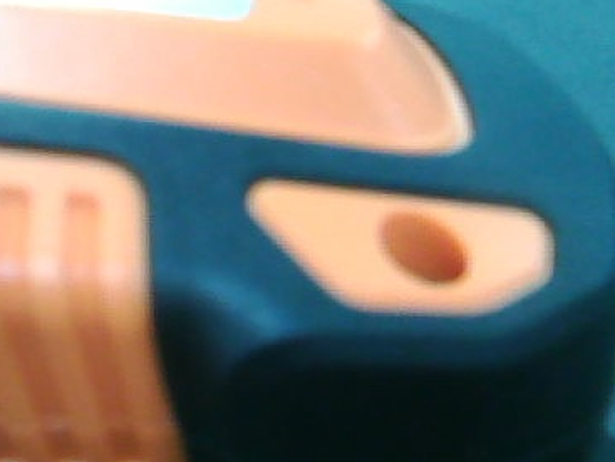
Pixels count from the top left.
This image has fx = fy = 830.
[request] Guess how far the spot at x=548, y=44 is from the lens. Say it as you would aloud.
[reply] forty-three centimetres
[request] Along the viewing direction, how far away is the gun at pixel x=191, y=243? Say it as you would aloud.
[reply] five centimetres
[request] Report the depth value at the spot at x=558, y=347. Say it as you would aloud.
[reply] five centimetres
